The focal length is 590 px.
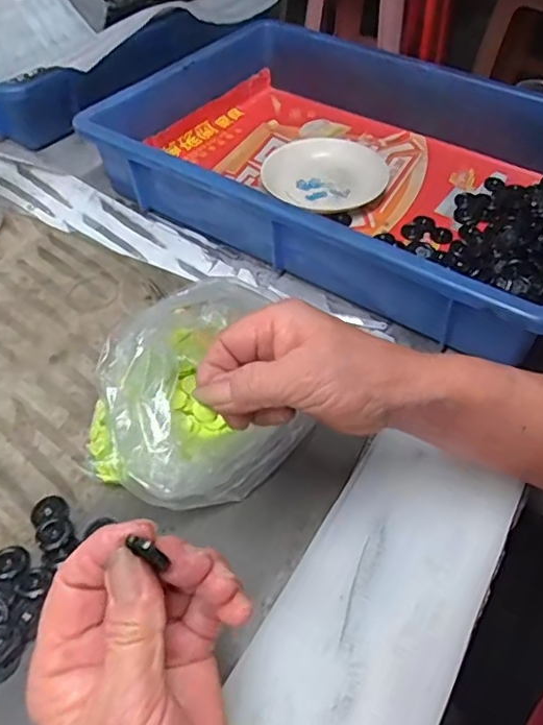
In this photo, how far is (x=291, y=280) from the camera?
48.1 centimetres

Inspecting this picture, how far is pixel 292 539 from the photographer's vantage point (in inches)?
13.98

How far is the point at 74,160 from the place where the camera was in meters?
0.586

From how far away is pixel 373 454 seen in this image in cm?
37.0

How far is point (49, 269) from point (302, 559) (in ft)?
1.027

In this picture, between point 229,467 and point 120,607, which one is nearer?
point 120,607

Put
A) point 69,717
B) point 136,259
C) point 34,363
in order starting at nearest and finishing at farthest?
point 69,717 → point 34,363 → point 136,259

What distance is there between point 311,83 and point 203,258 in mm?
288

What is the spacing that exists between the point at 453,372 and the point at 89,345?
0.271 metres

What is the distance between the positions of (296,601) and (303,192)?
35.9 cm

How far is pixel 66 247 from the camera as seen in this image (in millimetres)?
512

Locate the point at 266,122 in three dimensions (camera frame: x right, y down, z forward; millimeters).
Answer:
(-6, -262, 630)

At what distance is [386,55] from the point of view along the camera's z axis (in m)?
0.568

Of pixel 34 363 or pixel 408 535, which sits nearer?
pixel 408 535

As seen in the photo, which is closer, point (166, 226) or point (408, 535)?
point (408, 535)

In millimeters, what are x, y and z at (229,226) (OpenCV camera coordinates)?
(-35, -116, 499)

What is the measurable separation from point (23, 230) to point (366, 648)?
429 millimetres

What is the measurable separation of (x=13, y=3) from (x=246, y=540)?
0.556 metres

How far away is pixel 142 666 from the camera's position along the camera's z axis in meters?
0.223

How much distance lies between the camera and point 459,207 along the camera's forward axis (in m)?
0.522

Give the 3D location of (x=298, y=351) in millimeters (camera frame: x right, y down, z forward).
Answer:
(13, -6, 280)

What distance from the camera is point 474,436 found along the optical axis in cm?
30.4

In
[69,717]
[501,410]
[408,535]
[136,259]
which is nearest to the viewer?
[69,717]
